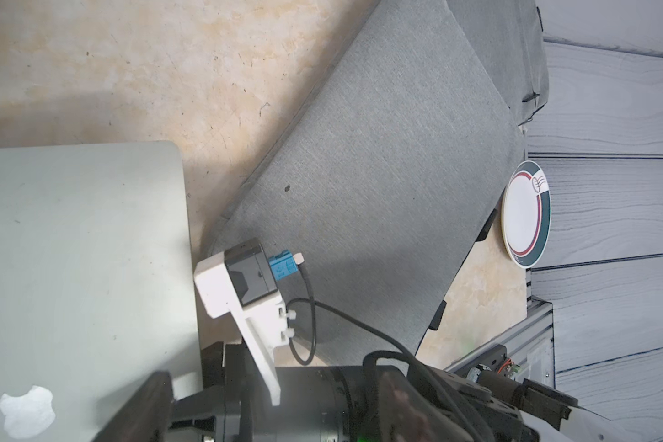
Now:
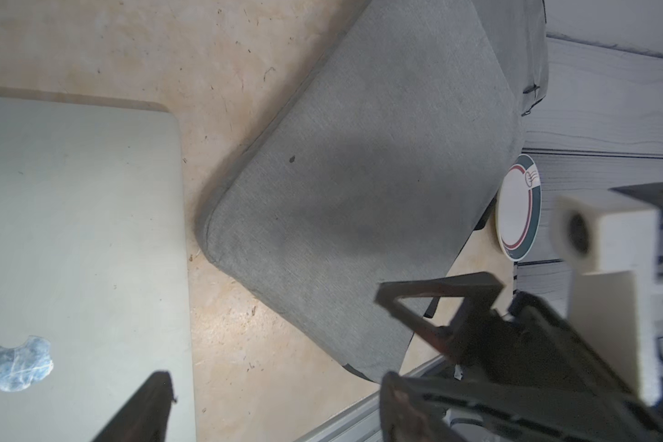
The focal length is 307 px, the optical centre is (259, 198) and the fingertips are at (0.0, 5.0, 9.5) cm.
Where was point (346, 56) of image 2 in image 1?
[335, 89]
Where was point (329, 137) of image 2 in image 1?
[322, 165]
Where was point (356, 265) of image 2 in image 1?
[355, 283]
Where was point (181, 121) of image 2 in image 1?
[184, 160]
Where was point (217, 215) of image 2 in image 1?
[219, 244]
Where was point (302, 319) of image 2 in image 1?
[304, 336]
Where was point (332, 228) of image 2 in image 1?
[329, 249]
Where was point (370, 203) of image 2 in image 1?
[366, 223]
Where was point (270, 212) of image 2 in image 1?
[268, 239]
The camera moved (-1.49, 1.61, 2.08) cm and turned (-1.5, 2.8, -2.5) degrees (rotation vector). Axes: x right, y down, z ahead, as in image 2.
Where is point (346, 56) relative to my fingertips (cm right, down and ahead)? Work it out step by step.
Same point in image 1: (335, 89)
Lens distortion: small
Corrected for the turn = (335, 89) rotated by (1.5, -2.8, 2.5) degrees = (325, 84)
Disparity in y = 84 - 56 = 28 px
Pixels from centre = 84 - 198 = -114 px
Depth = (focal length · move down - pixels from centre · move ahead) / disparity = (307 · 1.61 - (-114) · 2.08) / 28 = (494.27 - (-237.12)) / 28 = 731.39 / 28 = 26.1 cm
Right of the camera ≈ 7.3 cm
Down from the camera ≈ -11.3 cm
From the fingertips = (right, down, depth) - fingertips = (7.3, -11.3, 26.1) - (0.0, 5.0, 9.5) = (7.3, -16.3, 16.6) cm
Between the fingers? no
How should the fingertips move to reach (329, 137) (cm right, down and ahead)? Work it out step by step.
Same point in image 1: (322, 165)
Lens distortion: small, but non-square pixels can throw off triangulation
Estimated depth ≈ 26.7 cm
Right of the camera ≈ 6.0 cm
Down from the camera ≈ -4.9 cm
From the fingertips = (right, down, depth) - fingertips = (6.0, -4.9, 26.7) - (0.0, 5.0, 9.5) = (6.0, -9.9, 17.2) cm
Between the fingers? no
